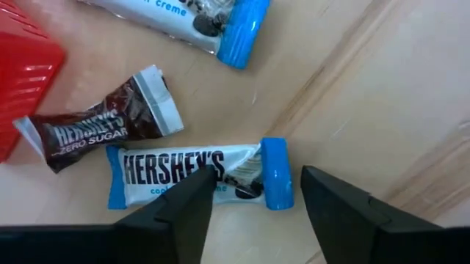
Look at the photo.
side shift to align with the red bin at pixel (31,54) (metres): left: 0.10
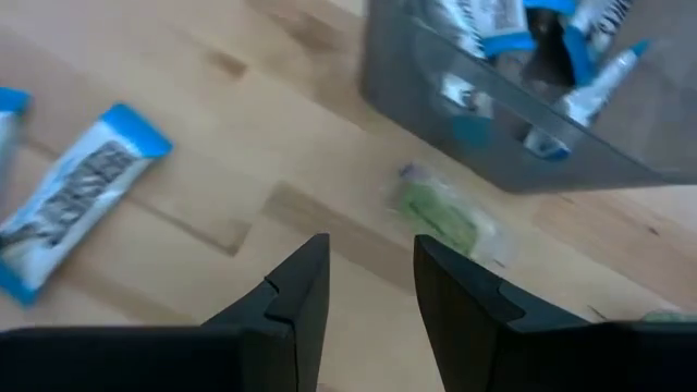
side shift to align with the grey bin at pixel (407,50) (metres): right: 0.01
